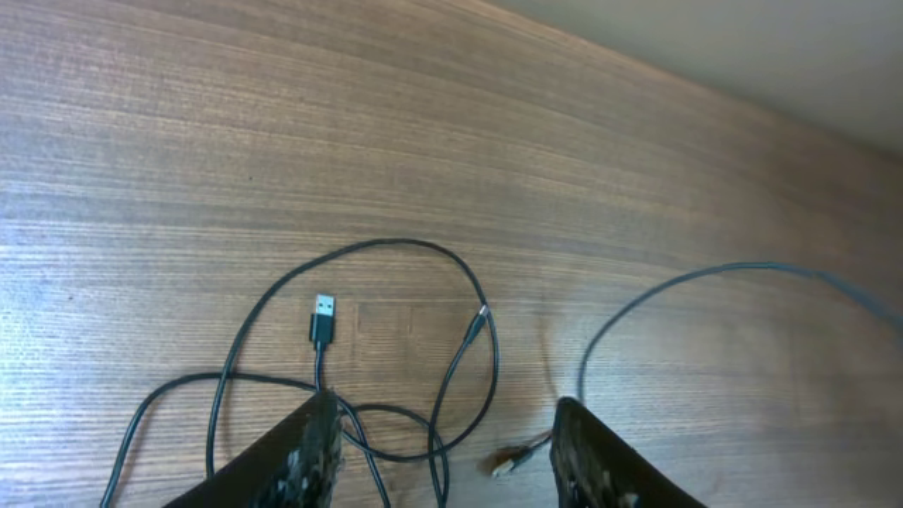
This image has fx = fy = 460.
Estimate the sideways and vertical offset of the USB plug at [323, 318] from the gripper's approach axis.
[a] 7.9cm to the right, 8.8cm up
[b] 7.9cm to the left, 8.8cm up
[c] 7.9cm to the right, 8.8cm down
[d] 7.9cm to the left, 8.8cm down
[d] 7.9cm to the left, 8.8cm down
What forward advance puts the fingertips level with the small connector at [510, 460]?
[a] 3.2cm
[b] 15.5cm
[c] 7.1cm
[b] 15.5cm
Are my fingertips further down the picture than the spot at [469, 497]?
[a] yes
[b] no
[b] no
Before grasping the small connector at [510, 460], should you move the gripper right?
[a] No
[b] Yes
[b] Yes
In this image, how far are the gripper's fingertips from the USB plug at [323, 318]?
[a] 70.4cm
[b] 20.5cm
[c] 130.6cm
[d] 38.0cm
[b] 20.5cm
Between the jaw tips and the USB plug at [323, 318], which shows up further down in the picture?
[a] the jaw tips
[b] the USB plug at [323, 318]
[a] the jaw tips
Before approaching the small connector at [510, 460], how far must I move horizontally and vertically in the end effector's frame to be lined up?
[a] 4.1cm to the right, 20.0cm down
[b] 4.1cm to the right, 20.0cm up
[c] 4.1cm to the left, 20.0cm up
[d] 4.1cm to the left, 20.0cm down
[a] 4.1cm to the right, 20.0cm down
